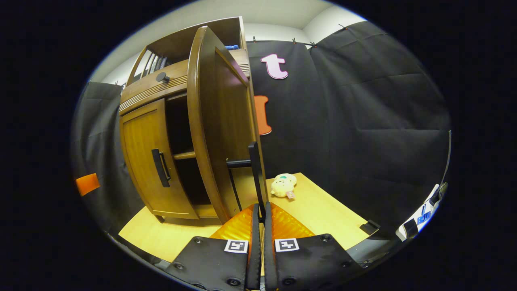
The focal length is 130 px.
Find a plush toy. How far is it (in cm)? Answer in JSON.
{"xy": [283, 186], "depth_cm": 72.8}
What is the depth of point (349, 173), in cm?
80.3
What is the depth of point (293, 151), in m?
1.026
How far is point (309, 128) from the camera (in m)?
0.983
